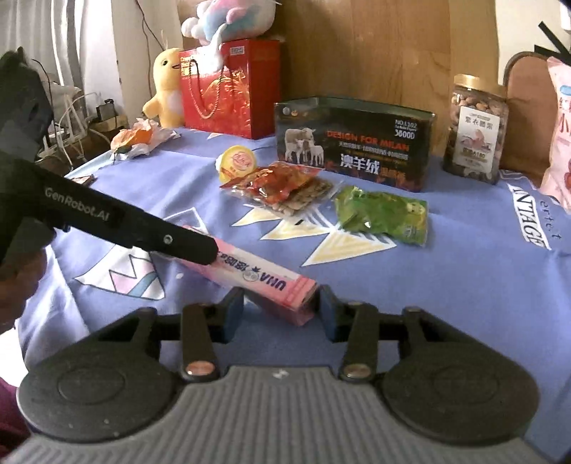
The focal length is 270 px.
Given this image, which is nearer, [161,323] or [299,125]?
[161,323]

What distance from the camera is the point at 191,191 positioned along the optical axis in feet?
0.99

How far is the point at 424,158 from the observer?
257 millimetres

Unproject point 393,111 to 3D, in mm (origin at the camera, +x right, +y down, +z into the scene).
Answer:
(170, -179, 343)

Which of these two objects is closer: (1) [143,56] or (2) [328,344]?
(2) [328,344]

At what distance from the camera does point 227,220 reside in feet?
0.81

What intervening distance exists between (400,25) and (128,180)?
0.52m

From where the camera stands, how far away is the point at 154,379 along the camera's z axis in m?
0.05

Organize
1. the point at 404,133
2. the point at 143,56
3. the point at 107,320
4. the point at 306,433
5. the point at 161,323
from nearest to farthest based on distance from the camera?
the point at 306,433 → the point at 161,323 → the point at 107,320 → the point at 404,133 → the point at 143,56

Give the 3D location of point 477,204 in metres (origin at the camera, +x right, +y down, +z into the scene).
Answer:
(0.231, -0.030, 0.247)

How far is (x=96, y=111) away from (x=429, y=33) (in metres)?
0.91

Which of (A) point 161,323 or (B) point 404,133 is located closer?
(A) point 161,323

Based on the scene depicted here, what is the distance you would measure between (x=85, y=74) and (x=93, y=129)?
0.37m

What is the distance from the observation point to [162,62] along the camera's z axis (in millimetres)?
492

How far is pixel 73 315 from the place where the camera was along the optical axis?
15.8 cm

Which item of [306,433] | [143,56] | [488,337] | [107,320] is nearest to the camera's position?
[306,433]

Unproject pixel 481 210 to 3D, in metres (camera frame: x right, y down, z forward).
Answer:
(0.229, -0.023, 0.238)

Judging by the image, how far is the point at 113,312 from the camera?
16.4 cm

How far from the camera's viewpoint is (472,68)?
29.4 centimetres

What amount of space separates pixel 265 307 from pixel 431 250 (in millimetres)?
143

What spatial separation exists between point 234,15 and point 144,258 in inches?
16.20

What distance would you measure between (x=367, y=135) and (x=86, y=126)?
2.734 ft

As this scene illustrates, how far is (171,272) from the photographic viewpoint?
0.635ft
